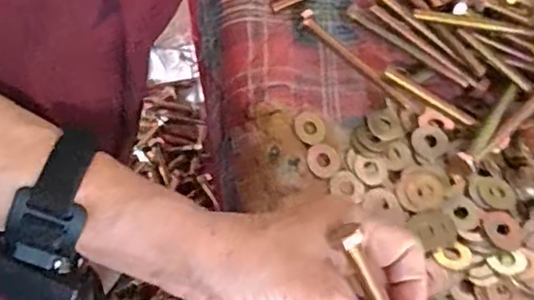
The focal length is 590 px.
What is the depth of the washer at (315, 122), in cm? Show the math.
Edges: (310, 111), (310, 145)
Actual size ~ 2.5 cm
Apparent size = 145 - 111 = 34 px
Distance = focal length * actual size / apparent size = 590 * 2.5 / 34 = 43.4 cm
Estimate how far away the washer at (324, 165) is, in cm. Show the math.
Edges: (323, 143), (323, 179)
Actual size ~ 2.6 cm
Apparent size = 179 - 143 = 36 px
Distance = focal length * actual size / apparent size = 590 * 2.6 / 36 = 42.6 cm
